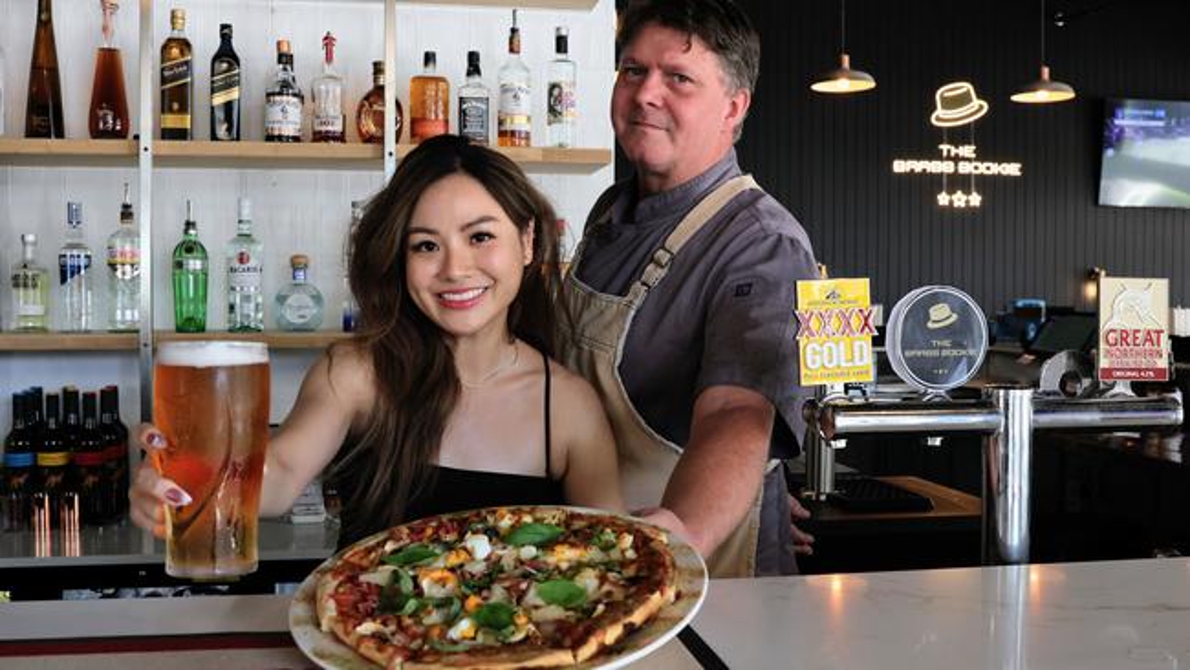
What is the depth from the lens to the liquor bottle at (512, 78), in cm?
281.2
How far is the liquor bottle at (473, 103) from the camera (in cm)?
279.7
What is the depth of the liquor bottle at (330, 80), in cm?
280.5
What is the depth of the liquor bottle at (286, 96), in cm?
273.4
